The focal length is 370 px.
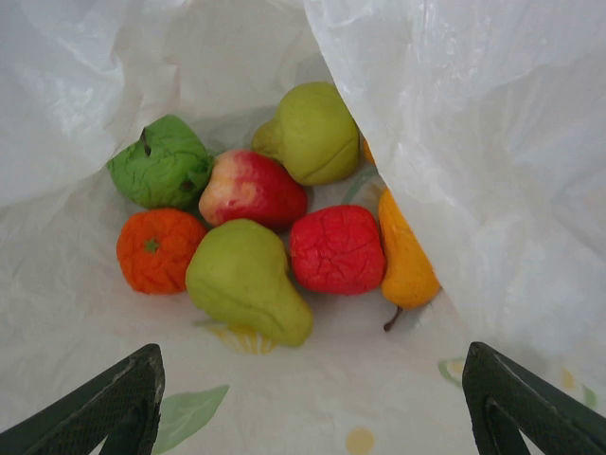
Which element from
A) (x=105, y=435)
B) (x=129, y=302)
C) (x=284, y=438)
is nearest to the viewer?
(x=105, y=435)

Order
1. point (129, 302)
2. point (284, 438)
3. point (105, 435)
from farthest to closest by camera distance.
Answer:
point (129, 302), point (284, 438), point (105, 435)

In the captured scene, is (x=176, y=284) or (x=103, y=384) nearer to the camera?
(x=103, y=384)

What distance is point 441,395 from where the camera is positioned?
0.760 feet

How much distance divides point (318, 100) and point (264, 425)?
0.703ft

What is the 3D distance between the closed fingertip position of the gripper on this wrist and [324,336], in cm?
16.5

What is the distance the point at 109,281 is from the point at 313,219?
6.67 inches

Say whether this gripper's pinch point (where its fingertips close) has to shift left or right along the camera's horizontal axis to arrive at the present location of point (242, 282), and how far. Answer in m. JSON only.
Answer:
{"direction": "left", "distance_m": 0.039}

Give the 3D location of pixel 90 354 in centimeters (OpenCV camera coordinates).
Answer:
(-15.5, 9.1, 26.4)

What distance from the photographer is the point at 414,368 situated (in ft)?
0.788

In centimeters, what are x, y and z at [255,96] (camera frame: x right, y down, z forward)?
(-4.1, -10.6, 29.7)

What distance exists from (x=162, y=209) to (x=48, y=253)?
12.1 cm

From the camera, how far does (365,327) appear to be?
0.254 meters

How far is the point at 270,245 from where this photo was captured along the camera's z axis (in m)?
0.228

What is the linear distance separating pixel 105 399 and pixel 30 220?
0.309 meters

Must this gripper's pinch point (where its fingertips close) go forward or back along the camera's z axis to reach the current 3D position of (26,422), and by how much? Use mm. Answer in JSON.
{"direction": "back", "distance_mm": 36}

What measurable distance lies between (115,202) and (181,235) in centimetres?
10.1

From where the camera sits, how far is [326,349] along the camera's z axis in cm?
25.2

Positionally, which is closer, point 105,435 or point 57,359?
point 105,435

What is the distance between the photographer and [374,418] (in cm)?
23.3

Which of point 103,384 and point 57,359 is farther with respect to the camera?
point 57,359

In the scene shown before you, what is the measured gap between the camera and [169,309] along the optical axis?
0.271 meters

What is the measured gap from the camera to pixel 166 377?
25.4 cm

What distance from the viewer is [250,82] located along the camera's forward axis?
28.9 cm

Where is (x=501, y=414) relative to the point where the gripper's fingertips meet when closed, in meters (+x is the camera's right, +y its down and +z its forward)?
(0.040, 0.005, -0.017)

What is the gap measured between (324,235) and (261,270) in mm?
43

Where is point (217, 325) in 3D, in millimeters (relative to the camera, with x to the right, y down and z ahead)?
(-64, 69, 263)
